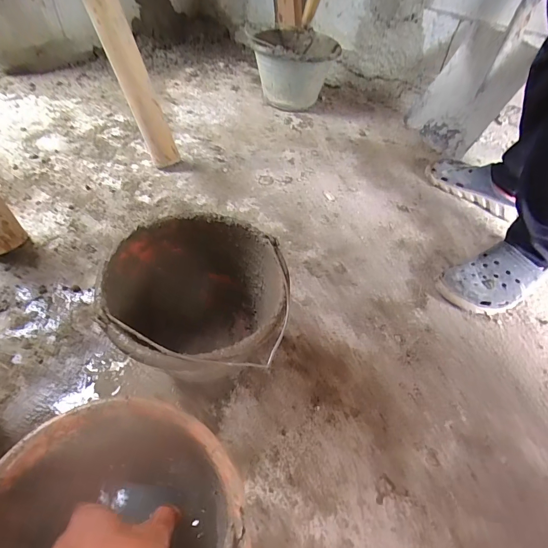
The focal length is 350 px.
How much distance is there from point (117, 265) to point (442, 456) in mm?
508

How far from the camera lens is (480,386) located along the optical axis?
21.07 inches

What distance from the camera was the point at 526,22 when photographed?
2.437 feet

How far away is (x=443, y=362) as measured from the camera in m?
0.556

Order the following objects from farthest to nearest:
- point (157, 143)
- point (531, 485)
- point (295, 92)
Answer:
point (295, 92), point (157, 143), point (531, 485)

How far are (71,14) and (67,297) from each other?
108.4 cm

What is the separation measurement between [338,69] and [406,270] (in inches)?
31.07

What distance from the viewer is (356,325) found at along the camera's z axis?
1.950ft

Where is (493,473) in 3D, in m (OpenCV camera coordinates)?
(0.292, 0.265, 0.460)

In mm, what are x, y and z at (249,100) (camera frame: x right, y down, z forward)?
(-79, -570, 1138)

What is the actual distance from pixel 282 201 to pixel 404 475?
568 millimetres

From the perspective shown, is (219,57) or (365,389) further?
(219,57)

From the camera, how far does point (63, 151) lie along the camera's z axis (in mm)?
887

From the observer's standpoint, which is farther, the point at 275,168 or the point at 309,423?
the point at 275,168

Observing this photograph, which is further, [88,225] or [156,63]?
[156,63]

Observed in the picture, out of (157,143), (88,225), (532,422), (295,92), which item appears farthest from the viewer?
(295,92)

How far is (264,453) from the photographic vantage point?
46.3 centimetres

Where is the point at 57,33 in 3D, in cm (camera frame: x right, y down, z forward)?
(-72.4, -80.7, 115.9)

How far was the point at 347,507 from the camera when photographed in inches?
16.88

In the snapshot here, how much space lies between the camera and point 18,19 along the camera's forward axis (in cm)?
109.2

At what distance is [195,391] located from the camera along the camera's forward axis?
0.518 m

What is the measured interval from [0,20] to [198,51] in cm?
61.4

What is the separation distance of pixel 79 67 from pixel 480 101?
1.303m
